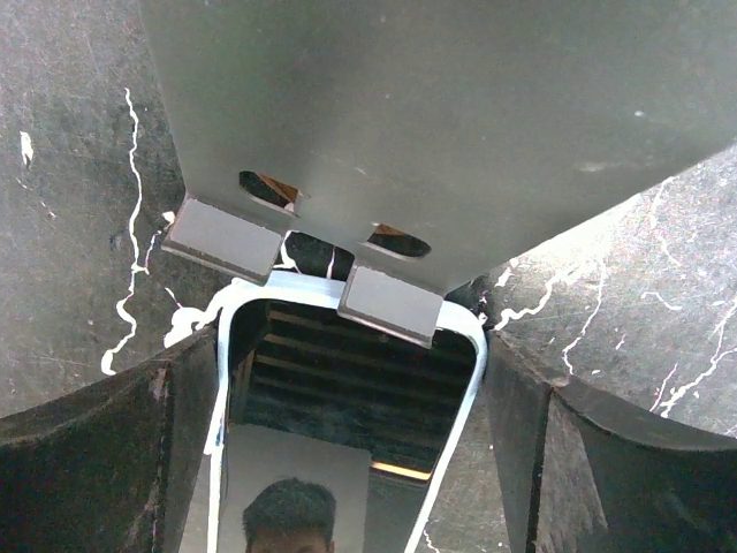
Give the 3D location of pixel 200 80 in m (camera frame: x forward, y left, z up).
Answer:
(0.073, 0.024, 0.029)

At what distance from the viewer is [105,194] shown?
13.1 cm

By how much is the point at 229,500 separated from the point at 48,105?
133 mm

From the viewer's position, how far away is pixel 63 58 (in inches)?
4.52

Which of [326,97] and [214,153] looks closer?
[326,97]

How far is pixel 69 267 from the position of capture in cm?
14.2

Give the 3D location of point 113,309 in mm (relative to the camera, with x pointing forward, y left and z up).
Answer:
(148, 75, -10)

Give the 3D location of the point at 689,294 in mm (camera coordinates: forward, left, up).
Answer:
(142, -93, -5)

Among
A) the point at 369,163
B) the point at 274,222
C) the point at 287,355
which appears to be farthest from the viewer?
the point at 287,355

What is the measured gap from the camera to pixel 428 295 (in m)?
0.126

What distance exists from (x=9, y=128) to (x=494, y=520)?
203 mm

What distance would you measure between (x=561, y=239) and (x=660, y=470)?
88mm

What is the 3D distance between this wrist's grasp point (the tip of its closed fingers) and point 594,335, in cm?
7.4

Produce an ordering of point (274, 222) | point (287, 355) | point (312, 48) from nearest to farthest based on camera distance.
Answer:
point (312, 48) < point (274, 222) < point (287, 355)

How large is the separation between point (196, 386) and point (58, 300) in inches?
2.33

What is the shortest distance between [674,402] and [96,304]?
0.609 feet

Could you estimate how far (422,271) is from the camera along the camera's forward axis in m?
0.117

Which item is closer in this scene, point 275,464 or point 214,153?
point 214,153

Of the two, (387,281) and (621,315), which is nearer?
(387,281)

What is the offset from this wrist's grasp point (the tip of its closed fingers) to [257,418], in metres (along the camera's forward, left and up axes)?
(0.006, 0.029, -0.025)

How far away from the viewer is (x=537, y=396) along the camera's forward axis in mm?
94

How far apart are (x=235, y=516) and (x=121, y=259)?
9.9 centimetres

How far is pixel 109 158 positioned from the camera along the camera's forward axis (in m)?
0.126

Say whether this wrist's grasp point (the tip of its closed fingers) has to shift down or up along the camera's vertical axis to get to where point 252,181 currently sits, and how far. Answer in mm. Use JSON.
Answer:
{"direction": "up", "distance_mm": 40}

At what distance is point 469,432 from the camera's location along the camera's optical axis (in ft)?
0.559

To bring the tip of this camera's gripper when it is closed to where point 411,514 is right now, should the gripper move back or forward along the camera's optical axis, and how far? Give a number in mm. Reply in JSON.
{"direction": "forward", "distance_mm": 24}

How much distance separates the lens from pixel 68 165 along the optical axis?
0.127m
